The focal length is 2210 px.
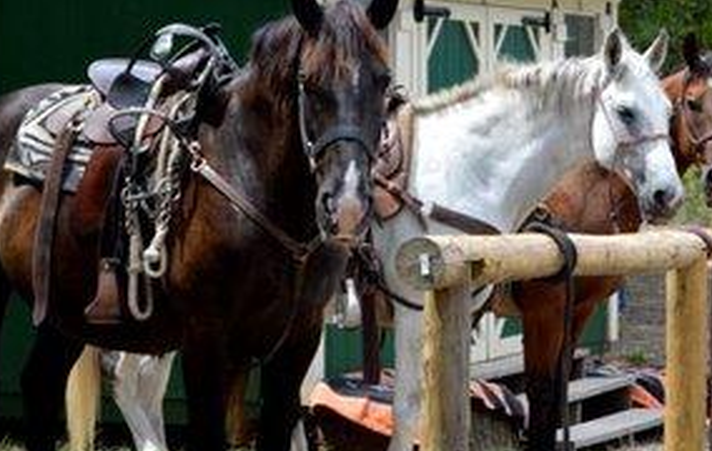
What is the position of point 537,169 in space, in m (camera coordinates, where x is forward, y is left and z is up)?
(9.19, -0.76, 0.23)

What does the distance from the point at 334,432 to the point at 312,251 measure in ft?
11.1

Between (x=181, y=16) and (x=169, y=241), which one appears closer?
(x=169, y=241)

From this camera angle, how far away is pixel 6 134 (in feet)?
27.5

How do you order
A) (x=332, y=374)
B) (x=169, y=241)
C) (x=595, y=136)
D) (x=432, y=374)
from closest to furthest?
(x=432, y=374)
(x=169, y=241)
(x=595, y=136)
(x=332, y=374)

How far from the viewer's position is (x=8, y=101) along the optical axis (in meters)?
8.56

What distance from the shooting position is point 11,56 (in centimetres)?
1126

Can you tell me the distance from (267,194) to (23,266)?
1.31 metres

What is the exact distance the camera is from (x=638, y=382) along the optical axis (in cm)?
1250

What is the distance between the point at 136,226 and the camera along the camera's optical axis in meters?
7.43

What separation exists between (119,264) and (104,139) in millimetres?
520

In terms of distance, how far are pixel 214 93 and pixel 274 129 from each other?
1.12ft

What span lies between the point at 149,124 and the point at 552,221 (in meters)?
2.71

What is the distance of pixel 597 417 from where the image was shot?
12252mm

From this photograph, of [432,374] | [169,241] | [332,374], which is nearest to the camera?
[432,374]

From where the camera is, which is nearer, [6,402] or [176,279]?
[176,279]

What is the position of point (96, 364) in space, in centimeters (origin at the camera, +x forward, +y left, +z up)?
(963, 112, -60)

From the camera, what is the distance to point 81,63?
11.1m

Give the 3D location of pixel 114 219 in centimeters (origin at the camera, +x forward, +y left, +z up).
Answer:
(762, 83, 2)

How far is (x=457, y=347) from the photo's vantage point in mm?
6191

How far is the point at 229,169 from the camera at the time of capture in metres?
7.22

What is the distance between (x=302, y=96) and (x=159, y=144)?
772 mm

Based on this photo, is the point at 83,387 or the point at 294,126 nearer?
the point at 294,126
